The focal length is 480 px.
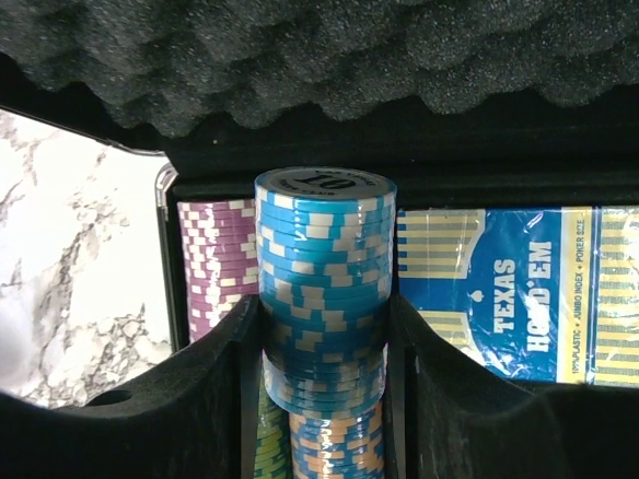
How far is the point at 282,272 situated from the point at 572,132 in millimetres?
98

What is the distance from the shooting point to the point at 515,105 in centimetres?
14.4

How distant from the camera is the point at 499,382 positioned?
0.079 m

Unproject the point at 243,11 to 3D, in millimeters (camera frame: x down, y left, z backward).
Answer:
(-49, 16, -104)

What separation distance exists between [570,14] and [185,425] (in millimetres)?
115

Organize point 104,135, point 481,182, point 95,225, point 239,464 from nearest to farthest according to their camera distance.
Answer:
1. point 239,464
2. point 481,182
3. point 104,135
4. point 95,225

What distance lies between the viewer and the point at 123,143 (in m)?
0.185

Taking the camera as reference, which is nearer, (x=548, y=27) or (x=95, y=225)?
(x=548, y=27)

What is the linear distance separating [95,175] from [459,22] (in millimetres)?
217

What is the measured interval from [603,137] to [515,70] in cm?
3.8

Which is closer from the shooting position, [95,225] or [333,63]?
[333,63]

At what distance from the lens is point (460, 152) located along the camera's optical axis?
0.511 ft

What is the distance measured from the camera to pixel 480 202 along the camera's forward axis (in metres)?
0.168

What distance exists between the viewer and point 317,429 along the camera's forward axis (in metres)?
0.183

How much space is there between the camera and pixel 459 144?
0.155 m

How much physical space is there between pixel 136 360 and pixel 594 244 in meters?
0.240

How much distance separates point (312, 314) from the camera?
0.127 m

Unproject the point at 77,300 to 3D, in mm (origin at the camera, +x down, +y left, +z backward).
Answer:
(36, 141, -283)

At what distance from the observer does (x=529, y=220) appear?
0.162 meters

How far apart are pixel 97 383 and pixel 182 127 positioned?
18.3cm

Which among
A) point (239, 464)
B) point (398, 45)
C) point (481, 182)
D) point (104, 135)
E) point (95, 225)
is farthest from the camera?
point (95, 225)

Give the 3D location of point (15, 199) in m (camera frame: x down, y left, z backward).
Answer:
(-0.023, 0.178, -0.287)

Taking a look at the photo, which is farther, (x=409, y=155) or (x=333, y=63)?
(x=409, y=155)
